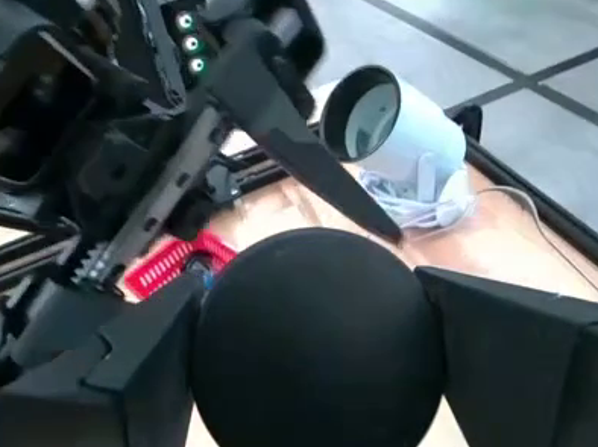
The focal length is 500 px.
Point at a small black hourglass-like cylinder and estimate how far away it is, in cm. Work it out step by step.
Pixel: (319, 356)
Edge pixels: (193, 353), (444, 358)
Apparent span = sqrt((444 - 193)**2 + (358 - 353)**2) = 251 px
Physical span ~ 4.4 cm
Distance = focal length * physical span / apparent span = 500 * 4.4 / 251 = 8.8 cm
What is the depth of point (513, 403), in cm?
7.1
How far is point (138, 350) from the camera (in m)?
0.068
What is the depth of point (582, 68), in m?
2.238
